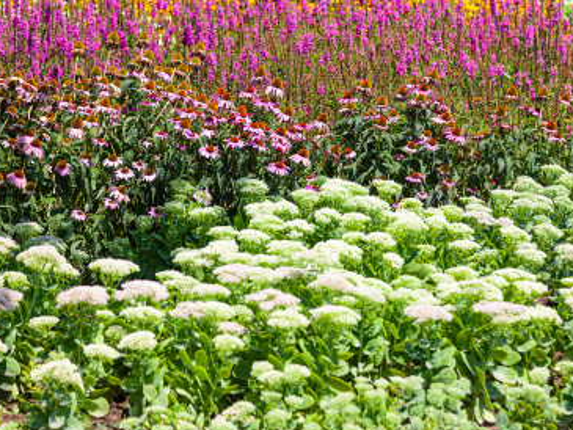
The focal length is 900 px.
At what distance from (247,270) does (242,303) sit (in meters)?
0.21

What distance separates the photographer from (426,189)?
661 cm

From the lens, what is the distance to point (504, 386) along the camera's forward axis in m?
4.13

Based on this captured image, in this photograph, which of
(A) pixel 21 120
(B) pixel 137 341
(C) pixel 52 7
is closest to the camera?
(B) pixel 137 341

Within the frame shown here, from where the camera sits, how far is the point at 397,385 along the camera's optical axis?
149 inches

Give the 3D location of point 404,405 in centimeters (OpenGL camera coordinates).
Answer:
(51, -82, -388)

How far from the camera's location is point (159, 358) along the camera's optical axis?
4044 mm

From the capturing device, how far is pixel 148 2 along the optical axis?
36.2 feet

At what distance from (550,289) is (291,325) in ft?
7.56

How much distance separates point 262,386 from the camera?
372 cm

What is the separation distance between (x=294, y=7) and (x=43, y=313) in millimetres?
6433

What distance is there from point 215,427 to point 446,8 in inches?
312

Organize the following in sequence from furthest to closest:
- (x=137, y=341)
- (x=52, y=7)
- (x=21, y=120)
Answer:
1. (x=52, y=7)
2. (x=21, y=120)
3. (x=137, y=341)

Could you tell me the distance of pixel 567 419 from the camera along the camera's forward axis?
4001 millimetres

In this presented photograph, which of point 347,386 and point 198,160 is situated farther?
point 198,160

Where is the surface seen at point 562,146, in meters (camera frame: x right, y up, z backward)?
(2.26, 0.56, -7.33)

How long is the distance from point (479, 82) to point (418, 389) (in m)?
5.57

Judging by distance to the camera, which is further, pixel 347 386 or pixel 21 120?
pixel 21 120

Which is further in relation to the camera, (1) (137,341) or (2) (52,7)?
(2) (52,7)

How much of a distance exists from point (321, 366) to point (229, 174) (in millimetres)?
2326

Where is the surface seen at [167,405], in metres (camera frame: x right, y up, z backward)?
(-0.52, -0.83, -3.89)

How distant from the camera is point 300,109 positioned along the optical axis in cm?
730

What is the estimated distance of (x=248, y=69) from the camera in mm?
7909
